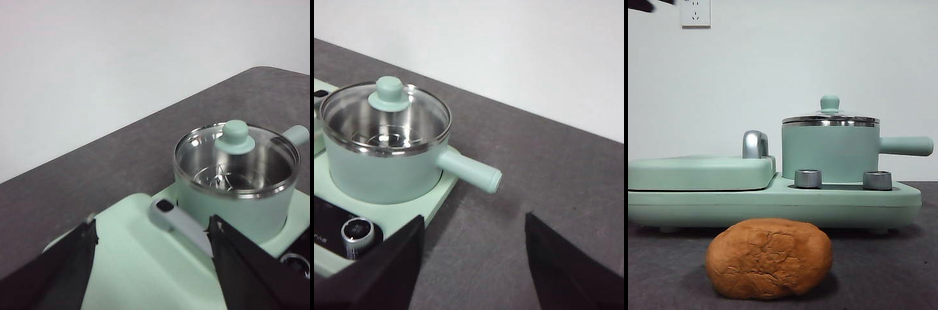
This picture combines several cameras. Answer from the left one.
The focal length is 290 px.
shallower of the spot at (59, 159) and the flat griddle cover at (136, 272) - the flat griddle cover at (136, 272)
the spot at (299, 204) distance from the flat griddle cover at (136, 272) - 25.3 cm
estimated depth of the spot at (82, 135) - 71.3 cm
